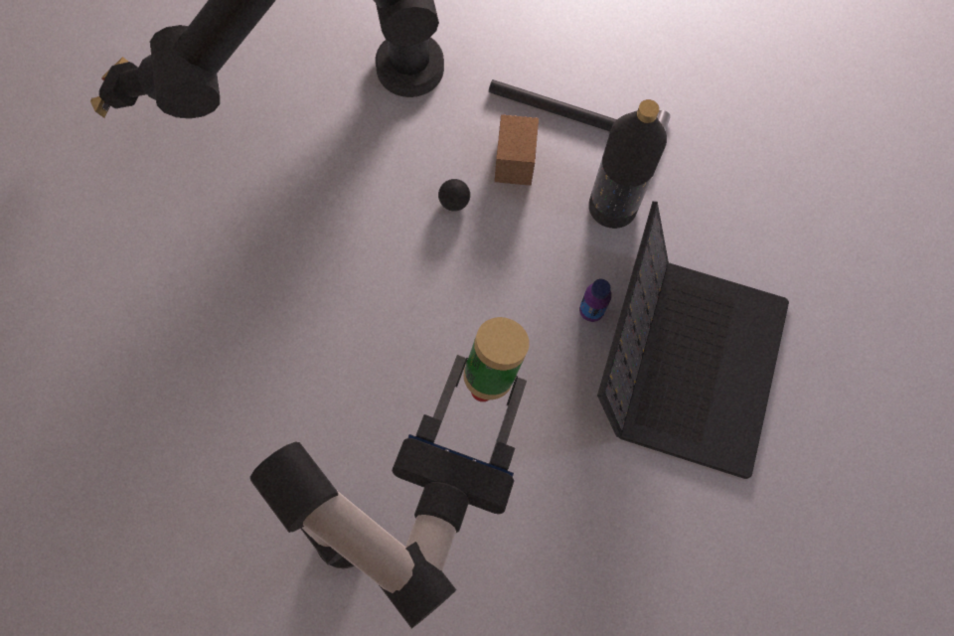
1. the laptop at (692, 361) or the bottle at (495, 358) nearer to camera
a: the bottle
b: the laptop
a
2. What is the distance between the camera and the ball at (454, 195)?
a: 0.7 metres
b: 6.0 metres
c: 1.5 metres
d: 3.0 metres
c
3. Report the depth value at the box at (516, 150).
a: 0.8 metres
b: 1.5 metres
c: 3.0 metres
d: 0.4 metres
b
